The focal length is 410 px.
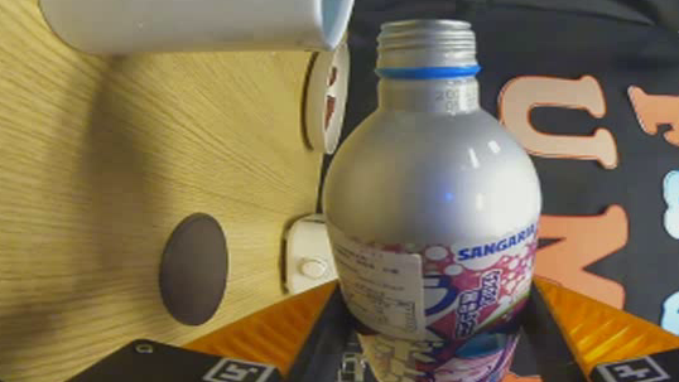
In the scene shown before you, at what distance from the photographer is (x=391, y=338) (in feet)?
0.408

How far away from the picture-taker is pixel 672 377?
6.0 cm

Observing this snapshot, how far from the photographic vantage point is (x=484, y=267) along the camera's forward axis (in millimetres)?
103

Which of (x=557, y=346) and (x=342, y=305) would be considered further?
(x=342, y=305)

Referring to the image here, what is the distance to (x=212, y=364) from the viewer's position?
3.53 inches

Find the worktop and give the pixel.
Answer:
[24,173]

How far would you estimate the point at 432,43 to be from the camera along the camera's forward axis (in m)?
0.095

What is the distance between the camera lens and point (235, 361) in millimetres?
92

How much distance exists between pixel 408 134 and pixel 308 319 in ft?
0.239

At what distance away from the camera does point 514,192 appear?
101 mm

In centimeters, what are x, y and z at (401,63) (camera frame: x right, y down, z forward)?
(1.5, -3.7, 10.0)

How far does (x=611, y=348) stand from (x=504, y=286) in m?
0.038

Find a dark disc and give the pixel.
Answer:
[192,269]

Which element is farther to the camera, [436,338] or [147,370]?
[436,338]

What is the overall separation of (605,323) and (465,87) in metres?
0.089

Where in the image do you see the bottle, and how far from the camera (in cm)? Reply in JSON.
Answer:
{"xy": [434, 223], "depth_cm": 9.8}

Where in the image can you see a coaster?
(327, 98)

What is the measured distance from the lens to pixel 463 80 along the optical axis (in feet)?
0.329

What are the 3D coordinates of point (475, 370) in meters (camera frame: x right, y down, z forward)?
(0.043, 0.073, 0.126)
